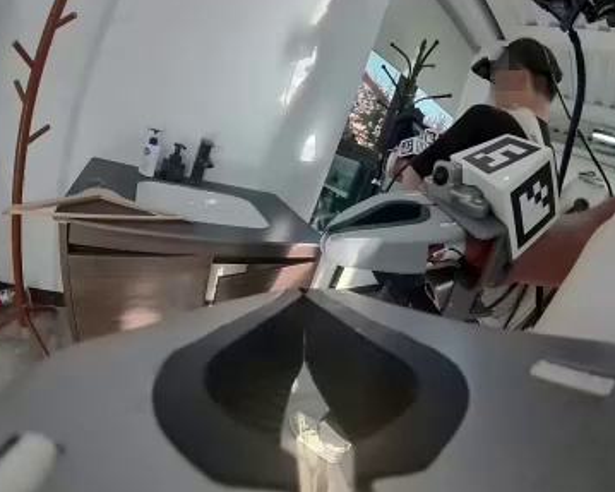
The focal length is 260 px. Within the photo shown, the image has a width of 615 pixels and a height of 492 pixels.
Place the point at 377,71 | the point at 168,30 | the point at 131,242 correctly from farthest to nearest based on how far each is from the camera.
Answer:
the point at 377,71, the point at 168,30, the point at 131,242

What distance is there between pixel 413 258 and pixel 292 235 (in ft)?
2.416

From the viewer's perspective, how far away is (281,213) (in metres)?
1.070

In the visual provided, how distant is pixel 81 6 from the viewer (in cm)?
43.5

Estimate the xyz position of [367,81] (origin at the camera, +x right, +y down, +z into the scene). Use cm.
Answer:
(42.3, -108.9, 148.3)

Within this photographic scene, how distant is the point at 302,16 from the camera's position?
0.824 meters

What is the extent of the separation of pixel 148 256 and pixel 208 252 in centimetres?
15.4

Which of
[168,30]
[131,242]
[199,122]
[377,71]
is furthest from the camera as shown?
[377,71]

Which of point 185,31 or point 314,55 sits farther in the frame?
point 314,55

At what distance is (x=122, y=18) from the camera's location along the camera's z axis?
532 mm

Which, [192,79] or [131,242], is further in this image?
[192,79]

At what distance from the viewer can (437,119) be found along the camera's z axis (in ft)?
6.433

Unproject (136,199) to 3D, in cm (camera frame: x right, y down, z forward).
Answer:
(-49.6, -11.0, 66.3)

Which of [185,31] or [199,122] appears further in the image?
[199,122]

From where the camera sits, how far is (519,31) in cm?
144.6

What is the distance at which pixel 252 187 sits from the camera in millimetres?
1183

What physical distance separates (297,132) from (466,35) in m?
2.063

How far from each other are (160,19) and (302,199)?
1.062 m

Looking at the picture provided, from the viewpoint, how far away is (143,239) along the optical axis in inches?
22.19

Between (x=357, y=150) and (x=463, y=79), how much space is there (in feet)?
4.705

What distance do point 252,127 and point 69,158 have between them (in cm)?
75.2

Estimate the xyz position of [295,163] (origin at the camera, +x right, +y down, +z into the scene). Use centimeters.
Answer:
(-5.9, -40.3, 123.2)

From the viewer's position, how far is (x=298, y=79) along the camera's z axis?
3.268 feet
